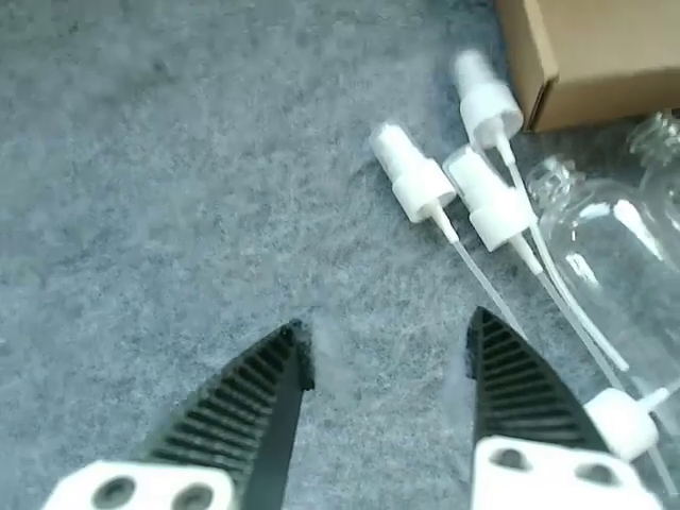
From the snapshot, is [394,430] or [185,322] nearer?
[394,430]

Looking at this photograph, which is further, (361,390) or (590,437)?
(361,390)

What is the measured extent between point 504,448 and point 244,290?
15.9cm

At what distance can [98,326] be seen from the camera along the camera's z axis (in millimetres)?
232

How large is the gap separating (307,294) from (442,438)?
0.269 feet

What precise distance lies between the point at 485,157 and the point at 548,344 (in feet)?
0.263

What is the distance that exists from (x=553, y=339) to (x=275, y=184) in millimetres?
140

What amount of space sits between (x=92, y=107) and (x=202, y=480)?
0.803 feet

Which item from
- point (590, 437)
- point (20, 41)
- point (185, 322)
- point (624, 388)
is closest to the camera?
point (590, 437)

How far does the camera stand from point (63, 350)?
233 mm

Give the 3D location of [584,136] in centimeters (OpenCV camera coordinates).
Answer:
(10.6, -5.1, 20.8)

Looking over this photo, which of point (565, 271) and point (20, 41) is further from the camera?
point (20, 41)

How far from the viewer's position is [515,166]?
0.195 meters

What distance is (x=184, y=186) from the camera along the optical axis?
0.787ft

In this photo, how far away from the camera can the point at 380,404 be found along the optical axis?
0.201 m

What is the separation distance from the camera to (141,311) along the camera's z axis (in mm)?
230

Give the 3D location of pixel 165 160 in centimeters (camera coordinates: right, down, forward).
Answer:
(-8.8, -4.8, 24.5)

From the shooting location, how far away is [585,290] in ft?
0.640

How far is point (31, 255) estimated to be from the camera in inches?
9.78

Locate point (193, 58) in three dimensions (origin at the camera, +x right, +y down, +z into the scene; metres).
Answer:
(-0.077, -0.103, 0.255)

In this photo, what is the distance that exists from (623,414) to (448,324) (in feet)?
0.225

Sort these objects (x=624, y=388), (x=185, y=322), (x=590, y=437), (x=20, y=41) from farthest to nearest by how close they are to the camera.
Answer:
(x=20, y=41), (x=185, y=322), (x=624, y=388), (x=590, y=437)

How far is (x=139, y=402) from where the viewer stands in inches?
8.67
